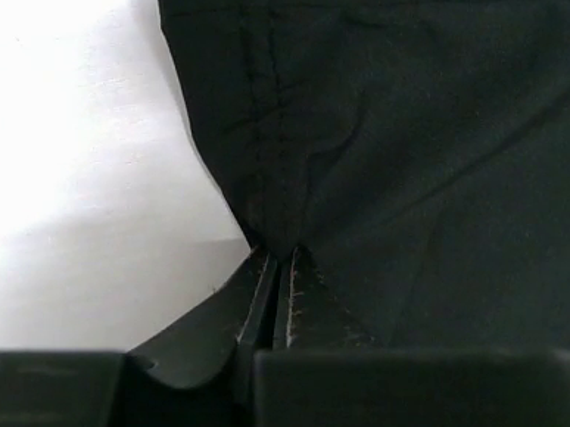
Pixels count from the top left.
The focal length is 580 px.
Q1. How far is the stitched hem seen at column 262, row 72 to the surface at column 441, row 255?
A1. about 0.071 metres

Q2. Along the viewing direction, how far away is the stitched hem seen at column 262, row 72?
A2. about 0.133 metres

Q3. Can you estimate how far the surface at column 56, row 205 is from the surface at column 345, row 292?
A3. about 0.076 metres

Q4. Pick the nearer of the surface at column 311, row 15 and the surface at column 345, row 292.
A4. the surface at column 311, row 15

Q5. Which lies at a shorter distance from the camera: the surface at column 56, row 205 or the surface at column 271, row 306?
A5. the surface at column 271, row 306

